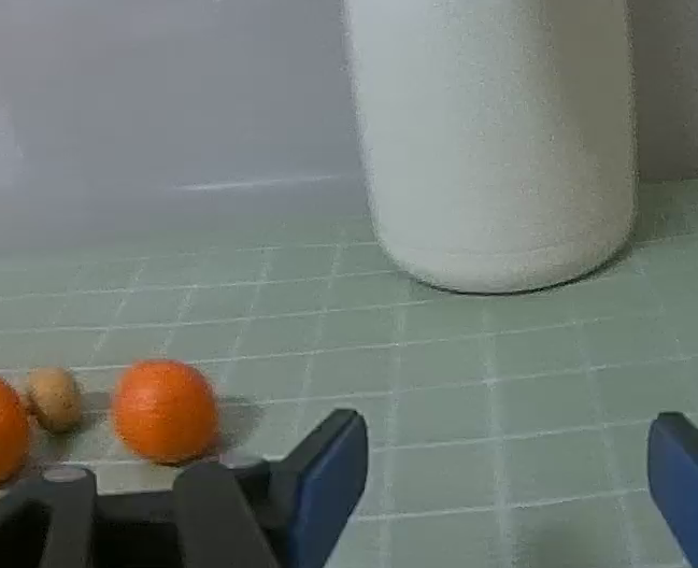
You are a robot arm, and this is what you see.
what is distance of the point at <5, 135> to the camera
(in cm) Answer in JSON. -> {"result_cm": 49.5}
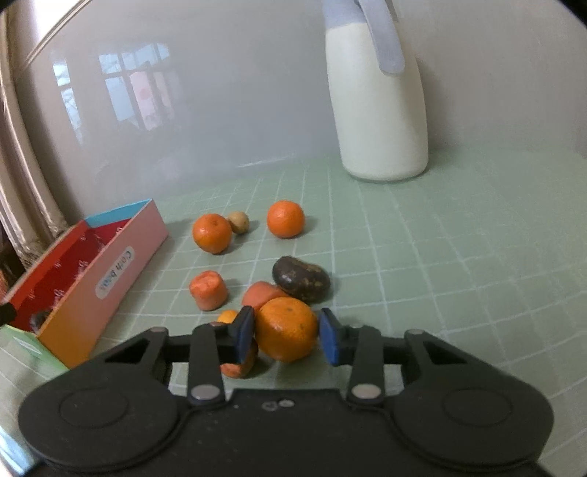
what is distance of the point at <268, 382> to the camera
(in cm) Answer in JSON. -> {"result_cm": 15.3}
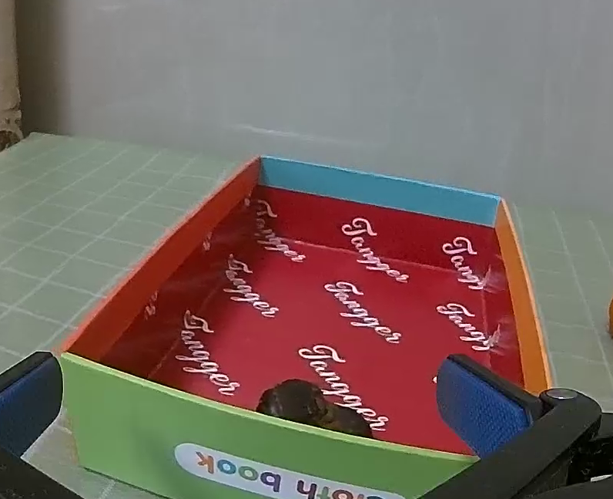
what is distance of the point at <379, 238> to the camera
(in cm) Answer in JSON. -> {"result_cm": 37.7}
